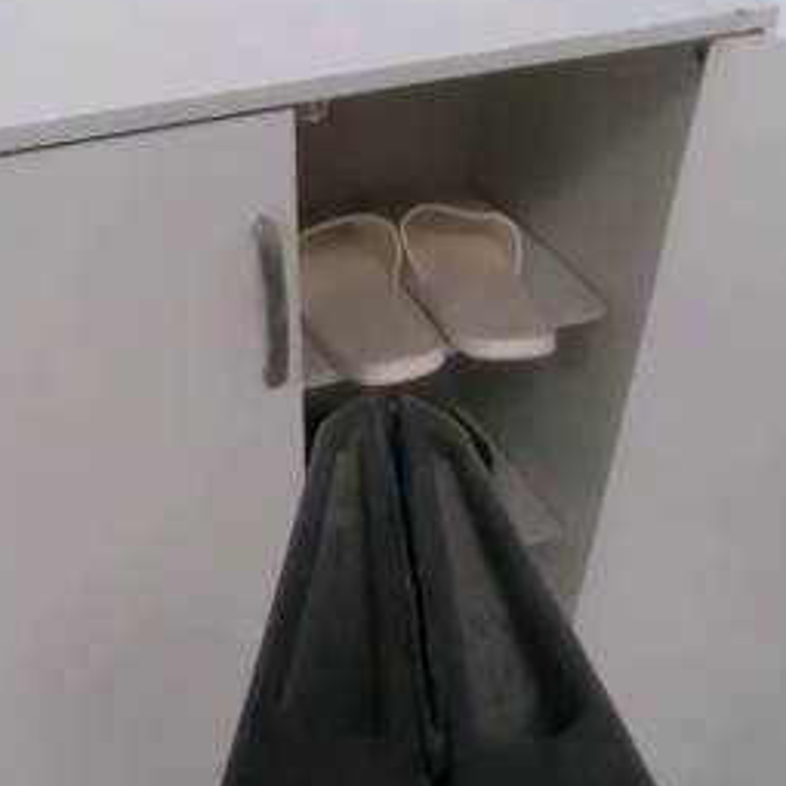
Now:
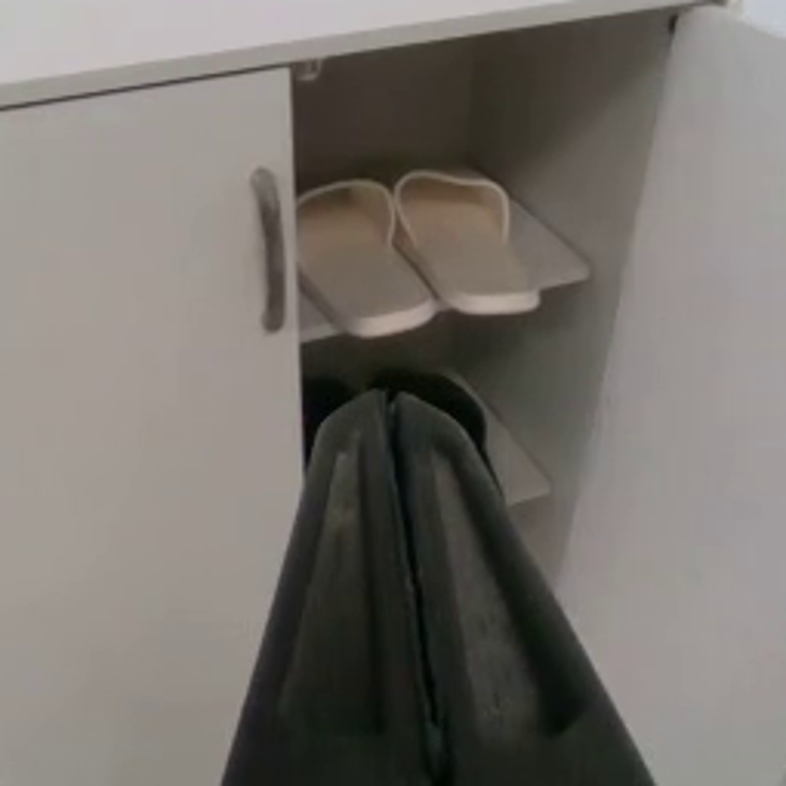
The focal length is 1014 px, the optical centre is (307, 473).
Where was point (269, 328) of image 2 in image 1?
[271, 383]
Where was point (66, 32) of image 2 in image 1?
[50, 70]
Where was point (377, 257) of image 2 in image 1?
[382, 295]
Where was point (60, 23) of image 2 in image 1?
[43, 59]
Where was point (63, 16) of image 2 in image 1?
[47, 52]
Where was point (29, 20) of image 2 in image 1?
[10, 55]
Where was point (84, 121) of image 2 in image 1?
[70, 170]
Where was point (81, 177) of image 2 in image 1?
[67, 228]
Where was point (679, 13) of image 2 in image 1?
[710, 43]
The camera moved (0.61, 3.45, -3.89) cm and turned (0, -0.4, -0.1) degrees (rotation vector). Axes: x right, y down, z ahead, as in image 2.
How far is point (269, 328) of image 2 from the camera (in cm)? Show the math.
In image 1: (271, 383)
Lens distortion: small
Without the rotation = (271, 383) rotated by (0, 0.4, 0.1) degrees = (278, 383)
Shift in y = 383 − 328 = 55 px
Pixels from centre = 383 − 473 = -90 px
Depth = (focal length × move down − pixels from centre × move ahead) / shift = (1014 × 3.45 − (-90) × (-3.89)) / 55 = (3498.3 − 350.1) / 55 = 3148.2 / 55 = 57.2 cm
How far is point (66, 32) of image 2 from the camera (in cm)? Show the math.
In image 1: (50, 70)
Lens distortion: small
Without the rotation = (50, 70) rotated by (0, 0.4, 0.1) degrees = (58, 70)
Shift in y = 70 − 32 = 38 px
Pixels from centre = 70 − 473 = -403 px
Depth = (focal length × move down − pixels from centre × move ahead) / shift = (1014 × 3.45 − (-403) × (-3.89)) / 38 = (3498.3 − 1567.67) / 38 = 1930.63 / 38 = 50.8 cm
